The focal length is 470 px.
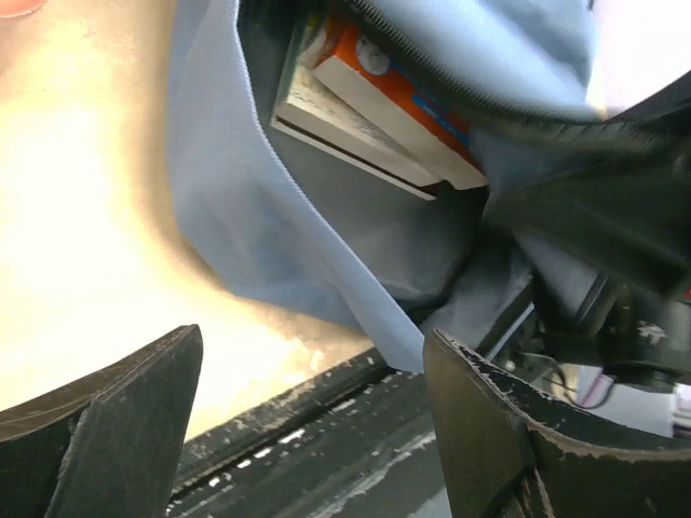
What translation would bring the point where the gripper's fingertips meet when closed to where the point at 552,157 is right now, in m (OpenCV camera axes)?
(0.093, -0.066, 0.039)

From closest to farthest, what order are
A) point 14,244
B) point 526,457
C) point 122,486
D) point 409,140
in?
point 526,457, point 122,486, point 14,244, point 409,140

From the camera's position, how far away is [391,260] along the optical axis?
0.333 meters

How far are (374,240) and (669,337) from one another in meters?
0.248

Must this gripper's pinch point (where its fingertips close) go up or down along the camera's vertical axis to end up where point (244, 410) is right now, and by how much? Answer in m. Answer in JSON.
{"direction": "down", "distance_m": 0.072}

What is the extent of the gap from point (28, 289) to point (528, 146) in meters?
0.246

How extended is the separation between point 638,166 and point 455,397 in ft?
0.384

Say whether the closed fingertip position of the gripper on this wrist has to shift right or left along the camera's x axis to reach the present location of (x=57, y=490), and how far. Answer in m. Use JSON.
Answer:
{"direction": "left", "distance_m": 0.034}

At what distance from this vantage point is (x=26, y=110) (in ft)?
0.763

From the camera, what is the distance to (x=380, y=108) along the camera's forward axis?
0.874ft

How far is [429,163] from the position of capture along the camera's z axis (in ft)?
1.004

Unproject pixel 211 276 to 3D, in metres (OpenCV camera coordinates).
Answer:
(-0.084, 0.011, 0.287)

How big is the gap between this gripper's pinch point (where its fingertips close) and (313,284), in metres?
0.147

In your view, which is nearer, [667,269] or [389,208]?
[667,269]

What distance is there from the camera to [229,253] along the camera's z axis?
0.268m

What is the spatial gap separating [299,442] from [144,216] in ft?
0.590

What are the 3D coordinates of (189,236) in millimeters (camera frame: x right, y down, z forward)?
(-89, -13, 263)

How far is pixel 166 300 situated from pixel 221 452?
3.99 inches

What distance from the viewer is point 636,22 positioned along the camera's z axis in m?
0.601

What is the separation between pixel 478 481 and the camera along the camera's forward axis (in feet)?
0.300

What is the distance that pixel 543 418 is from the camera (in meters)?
0.079

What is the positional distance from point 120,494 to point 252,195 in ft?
0.517

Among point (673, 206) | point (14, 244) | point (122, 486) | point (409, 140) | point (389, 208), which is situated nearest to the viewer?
point (122, 486)

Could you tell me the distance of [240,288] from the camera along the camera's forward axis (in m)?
0.288

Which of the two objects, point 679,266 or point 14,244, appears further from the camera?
point 14,244

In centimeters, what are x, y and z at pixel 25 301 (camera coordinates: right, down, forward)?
(-16.2, 2.2, 23.0)
